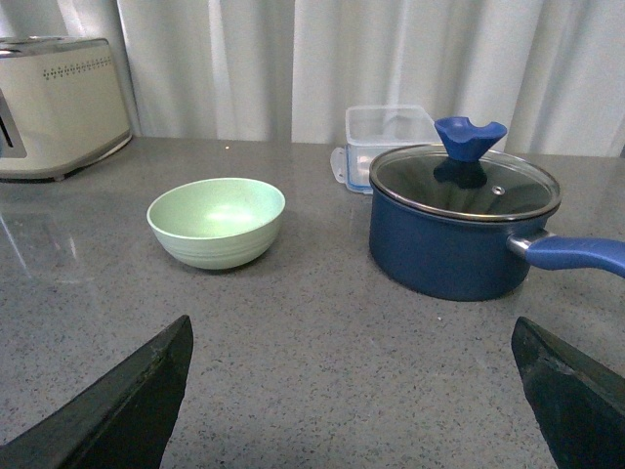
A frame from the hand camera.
Prompt: How far does the blue knob at (x=469, y=137) sit from the point at (x=462, y=103)?
1. 831 millimeters
2. 417 millimeters
Response: 2

Prompt: Say the depth of the blue knob at (x=469, y=137).
1. 327 millimeters
2. 651 millimeters
Response: 1

Prompt: For this image, determine the depth of the point at (x=375, y=289).
1. 602 millimeters
2. 1661 millimeters
3. 363 millimeters
4. 1000 millimeters
Response: 3

Prompt: What's the distance to the point at (x=92, y=353) from the camera position?
1. 296 millimeters
2. 537 millimeters
3. 90 millimeters
4. 163 millimeters
Response: 1

